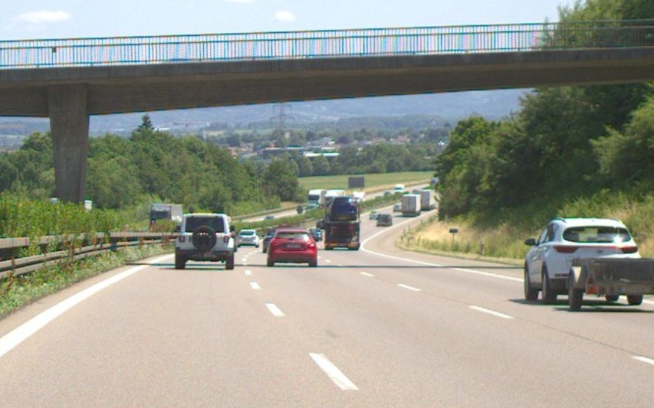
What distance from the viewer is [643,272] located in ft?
146

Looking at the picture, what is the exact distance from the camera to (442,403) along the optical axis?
68.9 feet

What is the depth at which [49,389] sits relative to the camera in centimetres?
2205

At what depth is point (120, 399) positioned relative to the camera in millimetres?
21008

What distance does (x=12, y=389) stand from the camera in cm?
2199

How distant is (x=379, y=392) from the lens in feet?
73.3

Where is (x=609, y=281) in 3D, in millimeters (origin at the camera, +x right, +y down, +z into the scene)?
(4831, 1321, 45363)

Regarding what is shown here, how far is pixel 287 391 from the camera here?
72.9 ft

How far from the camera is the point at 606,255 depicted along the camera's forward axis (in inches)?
1846

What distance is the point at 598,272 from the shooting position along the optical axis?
1843 inches
